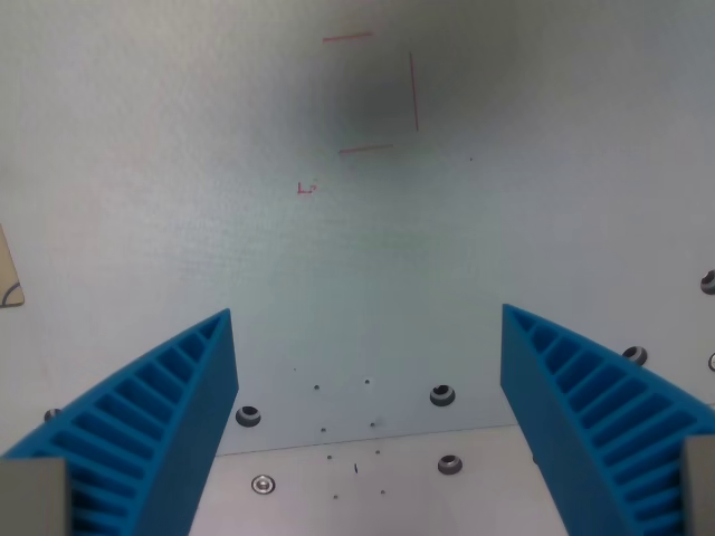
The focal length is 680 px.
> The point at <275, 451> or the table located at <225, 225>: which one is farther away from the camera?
the point at <275, 451>
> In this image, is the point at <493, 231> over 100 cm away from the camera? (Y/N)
N
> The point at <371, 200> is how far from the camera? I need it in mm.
approx. 468 mm
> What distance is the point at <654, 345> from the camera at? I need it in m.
approx. 0.525 m
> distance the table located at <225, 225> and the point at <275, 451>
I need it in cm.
approx. 20.1 cm
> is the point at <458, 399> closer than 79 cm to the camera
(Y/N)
Y
